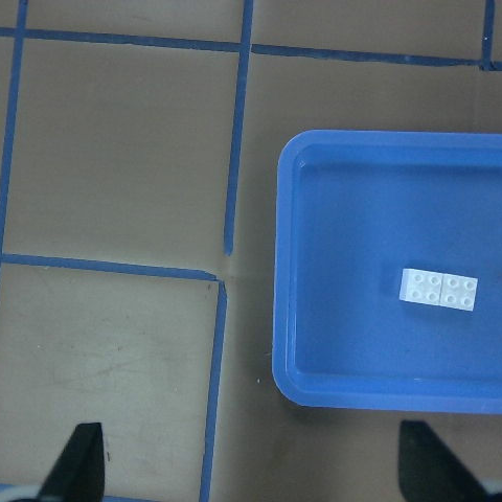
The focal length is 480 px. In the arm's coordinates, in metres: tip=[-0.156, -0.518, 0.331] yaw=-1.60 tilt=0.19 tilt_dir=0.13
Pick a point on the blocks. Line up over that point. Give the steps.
Blocks: pixel (440, 291)
Going straight down, the gripper lands at: (241, 332)
Offset right in the image ~ 0.194 m
Offset up in the image ~ 0.039 m
Image right, in the arm's axes = (cos(yaw), sin(yaw)) = (cos(-1.60), sin(-1.60)) = (-0.029, -1.000)
Image up, in the arm's axes = (-sin(yaw), cos(yaw)) = (1.000, -0.029)
Move = offset right * image right + offset up * image up = 0.194 * (-0.029, -1.000) + 0.039 * (1.000, -0.029) = (0.033, -0.195) m
Target = tip + move = (-0.156, -0.518) + (0.033, -0.195) = (-0.123, -0.713) m
Distance to move = sqrt(0.033**2 + (-0.195)**2) = 0.198 m
Lined up before the move (within 0.02 m)? 0.198 >= 0.02, so no
